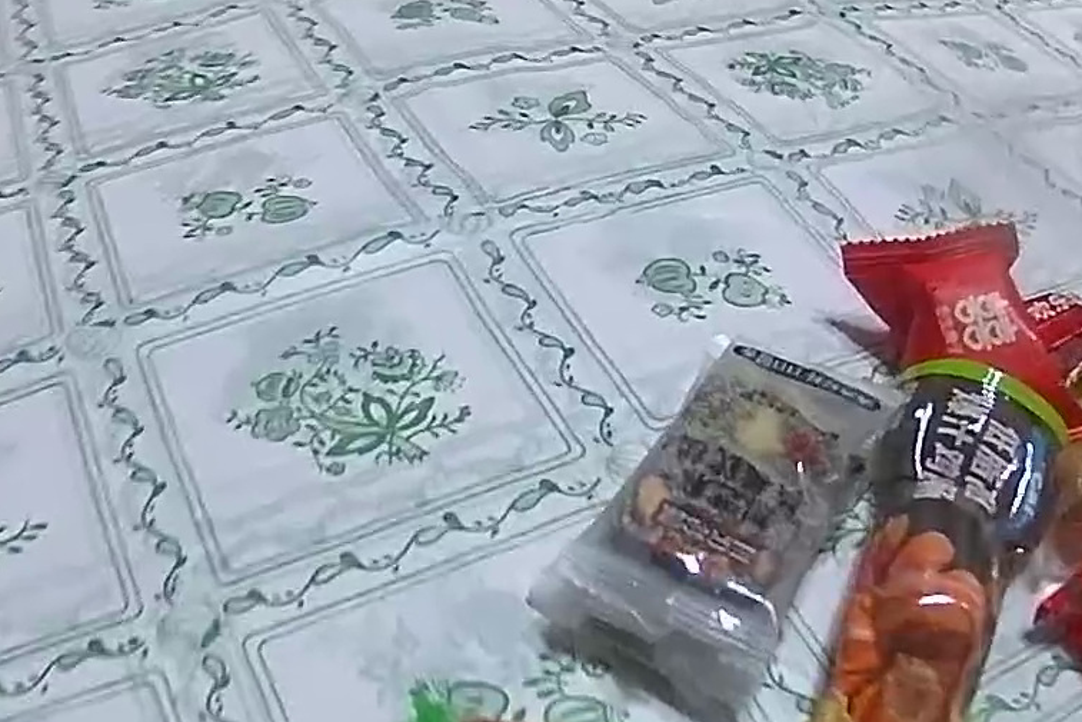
(1) Which way should the wrist shift in the image, left or right, to go from hovering above the grey nut packet @ column 703, row 516 to hovering above the long dried-vegetable pouch @ column 918, row 616?
Solution: Right.
(2) If you cut the photo in half but wanted to keep the long dried-vegetable pouch @ column 918, row 616, which half would you throw away, left or right?
Solution: Left.
